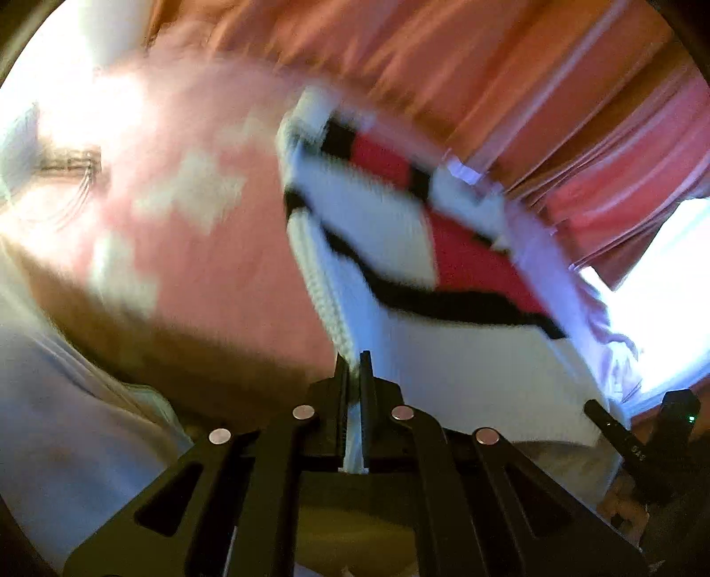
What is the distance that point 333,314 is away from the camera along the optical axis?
0.337 ft

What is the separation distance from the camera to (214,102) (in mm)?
326

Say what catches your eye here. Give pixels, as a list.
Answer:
- bright window (665, 289)
- small white knit sweater (443, 369)

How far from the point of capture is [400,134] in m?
0.563

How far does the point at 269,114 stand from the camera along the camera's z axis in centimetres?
37.5

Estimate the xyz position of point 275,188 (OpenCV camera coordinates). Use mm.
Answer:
(-89, -117, 294)

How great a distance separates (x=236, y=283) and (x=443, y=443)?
213 millimetres

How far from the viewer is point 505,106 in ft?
1.436

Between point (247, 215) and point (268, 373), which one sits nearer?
point (268, 373)

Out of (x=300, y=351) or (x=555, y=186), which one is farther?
(x=555, y=186)

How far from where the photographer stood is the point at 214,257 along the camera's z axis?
0.742 ft

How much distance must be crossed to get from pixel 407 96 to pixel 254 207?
514mm

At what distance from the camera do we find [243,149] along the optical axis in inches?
11.94

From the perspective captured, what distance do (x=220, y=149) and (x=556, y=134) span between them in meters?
0.742

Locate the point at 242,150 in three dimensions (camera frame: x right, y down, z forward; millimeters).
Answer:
(-141, -179, 302)

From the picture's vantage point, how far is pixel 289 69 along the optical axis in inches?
18.38

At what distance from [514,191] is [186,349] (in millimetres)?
851

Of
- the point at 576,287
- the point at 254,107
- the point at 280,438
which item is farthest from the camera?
the point at 576,287
